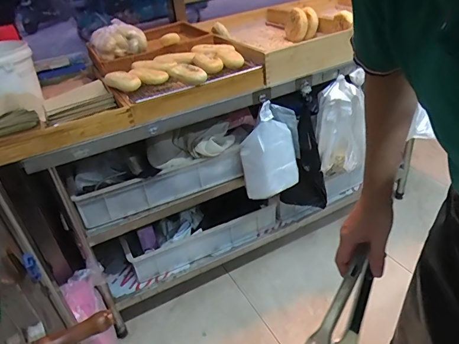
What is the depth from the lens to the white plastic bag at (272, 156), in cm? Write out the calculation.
Edges: (265, 101), (272, 196)
Actual size across the line of sight ≈ 30.8 cm
Size in pixels = √((272 − 265)² + (196 − 101)²) = 95 px
Focal length ≈ 360 px
Depth = focal length × actual size ÷ size in pixels = 360 × 30.8 ÷ 95 = 116.7 cm
